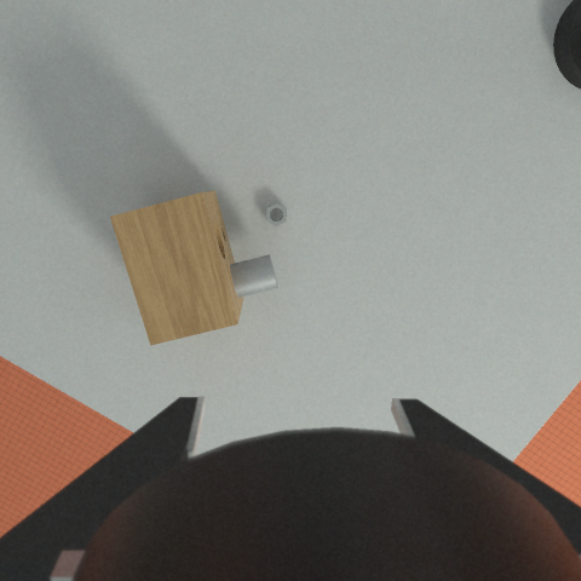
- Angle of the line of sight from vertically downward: 12°
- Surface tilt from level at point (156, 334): 0°
